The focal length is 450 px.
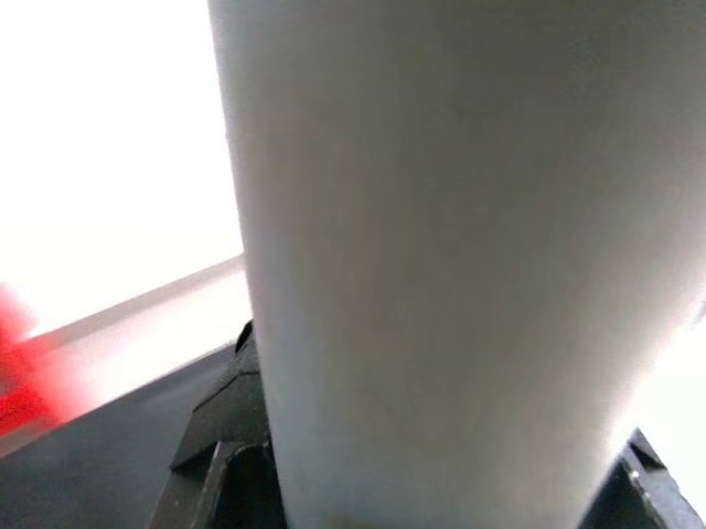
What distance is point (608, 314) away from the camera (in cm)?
4.5

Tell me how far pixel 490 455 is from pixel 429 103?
44 millimetres

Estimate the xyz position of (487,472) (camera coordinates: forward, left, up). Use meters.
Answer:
(0.057, -0.017, -0.028)

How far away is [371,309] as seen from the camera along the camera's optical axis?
0.046 meters

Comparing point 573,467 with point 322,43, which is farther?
point 573,467

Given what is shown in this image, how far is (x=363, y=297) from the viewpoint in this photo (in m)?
0.046

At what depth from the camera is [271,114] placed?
42mm

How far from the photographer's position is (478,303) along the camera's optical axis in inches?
1.72

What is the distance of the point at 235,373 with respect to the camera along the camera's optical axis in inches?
2.88

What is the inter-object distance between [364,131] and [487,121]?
0.010 metres

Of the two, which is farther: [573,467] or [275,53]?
[573,467]

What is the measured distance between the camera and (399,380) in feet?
0.164

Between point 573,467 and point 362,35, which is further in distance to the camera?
point 573,467

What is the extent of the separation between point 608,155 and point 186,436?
2.50 inches

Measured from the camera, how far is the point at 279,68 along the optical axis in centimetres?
4.0

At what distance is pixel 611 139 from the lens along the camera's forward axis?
0.037 meters

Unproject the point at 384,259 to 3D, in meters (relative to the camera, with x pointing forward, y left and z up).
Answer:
(0.043, -0.003, 0.000)

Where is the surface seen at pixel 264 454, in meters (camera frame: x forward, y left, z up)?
(0.062, 0.013, -0.027)
